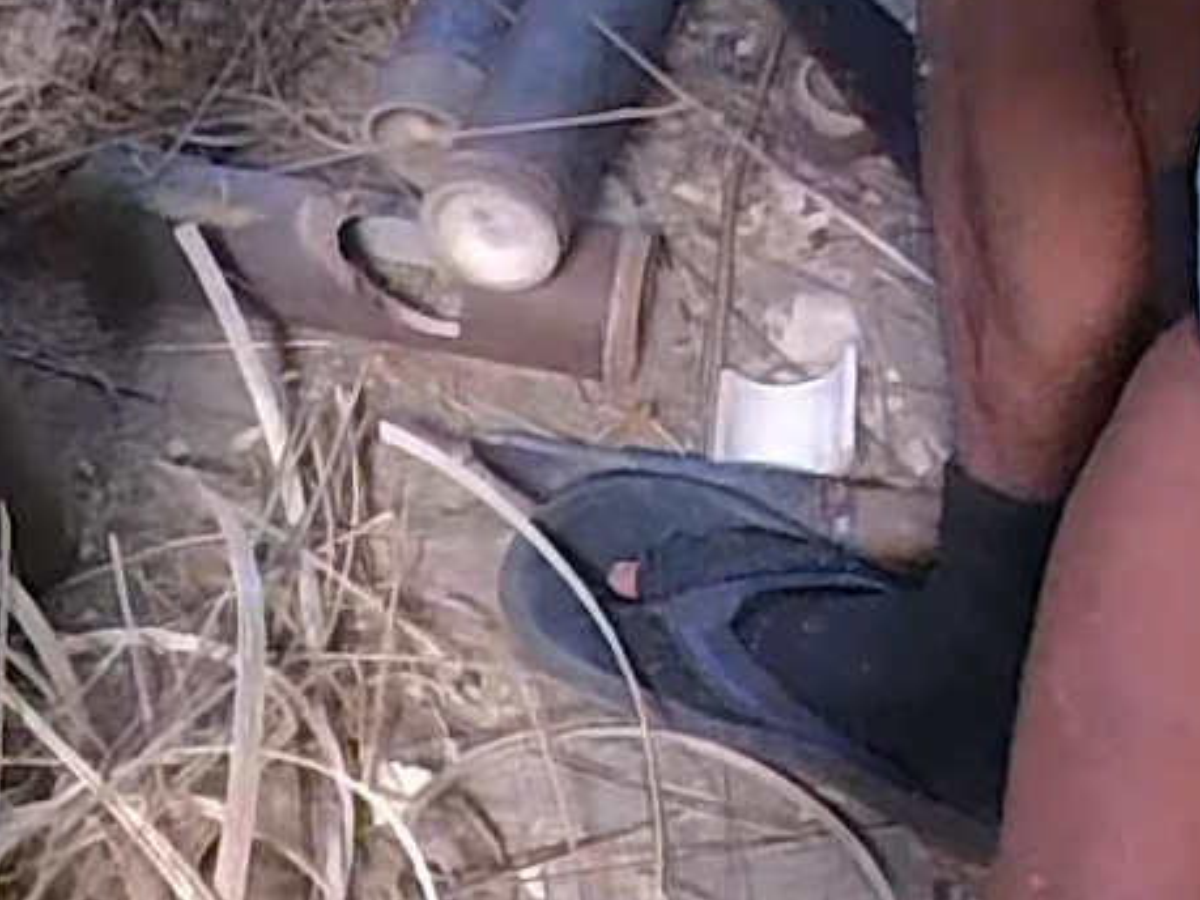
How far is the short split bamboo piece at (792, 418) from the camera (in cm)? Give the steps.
Edges: (715, 409), (858, 409)
Physical size ≈ 7.3 cm
Apparent size = 858 - 715 = 143 px
Focal length ≈ 1480 px
Depth = focal length * physical size / apparent size = 1480 * 7.3 / 143 = 75.6 cm
